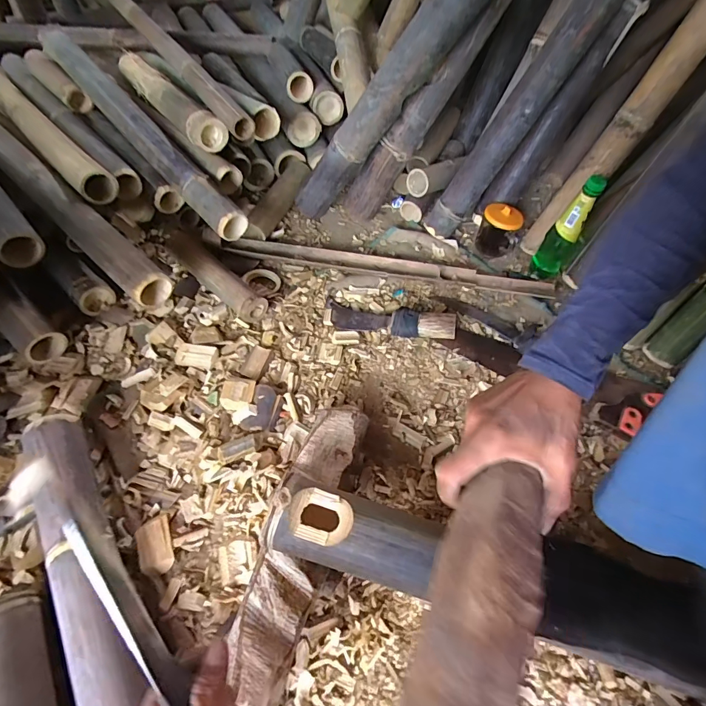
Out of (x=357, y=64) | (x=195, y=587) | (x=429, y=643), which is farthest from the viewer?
(x=357, y=64)

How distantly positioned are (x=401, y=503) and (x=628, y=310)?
1.232ft

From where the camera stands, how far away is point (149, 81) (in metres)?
0.815

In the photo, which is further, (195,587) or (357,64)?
(357,64)

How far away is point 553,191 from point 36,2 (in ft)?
4.990

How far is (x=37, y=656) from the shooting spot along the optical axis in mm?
425

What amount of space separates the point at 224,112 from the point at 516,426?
2.160ft

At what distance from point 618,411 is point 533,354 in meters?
0.377

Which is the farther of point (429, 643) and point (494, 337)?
point (494, 337)

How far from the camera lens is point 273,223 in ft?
2.753

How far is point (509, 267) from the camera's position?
0.834 metres

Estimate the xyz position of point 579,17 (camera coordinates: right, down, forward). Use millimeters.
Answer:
(361, -534, 608)

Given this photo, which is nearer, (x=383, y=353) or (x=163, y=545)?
(x=163, y=545)

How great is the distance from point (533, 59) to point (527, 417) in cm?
68.7

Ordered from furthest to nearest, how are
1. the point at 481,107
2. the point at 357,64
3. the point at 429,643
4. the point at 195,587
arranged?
1. the point at 481,107
2. the point at 357,64
3. the point at 195,587
4. the point at 429,643

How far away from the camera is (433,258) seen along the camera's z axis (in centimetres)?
84.4

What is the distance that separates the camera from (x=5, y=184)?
2.330ft

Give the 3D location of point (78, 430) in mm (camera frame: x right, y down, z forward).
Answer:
(-352, 98, 552)

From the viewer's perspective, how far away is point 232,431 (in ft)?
1.998

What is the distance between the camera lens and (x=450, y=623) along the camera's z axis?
0.250m

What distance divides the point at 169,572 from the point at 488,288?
669 mm

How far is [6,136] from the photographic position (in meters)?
0.735

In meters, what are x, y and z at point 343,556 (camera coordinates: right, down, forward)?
(-0.009, 0.209, 0.433)
